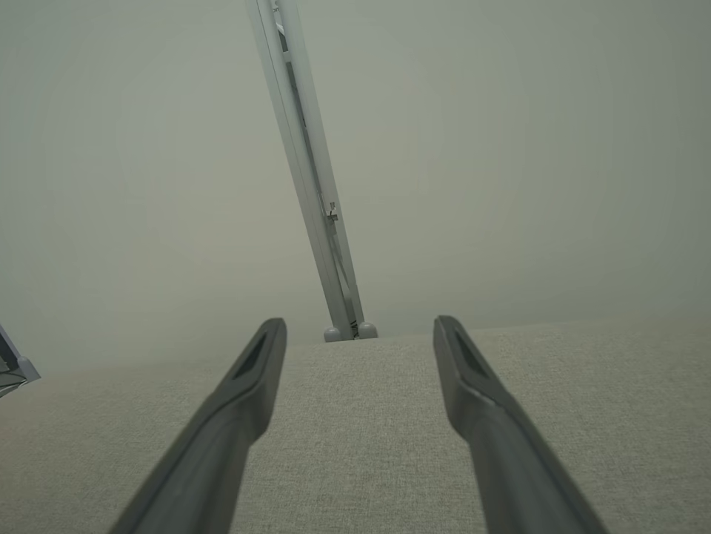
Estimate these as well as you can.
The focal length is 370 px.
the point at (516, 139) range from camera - 58.5cm
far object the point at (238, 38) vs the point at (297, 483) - The point at (238, 38)
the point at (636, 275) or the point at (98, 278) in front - The point at (636, 275)
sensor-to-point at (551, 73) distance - 54.5cm
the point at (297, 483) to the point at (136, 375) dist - 35.0cm
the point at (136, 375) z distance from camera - 49.1cm
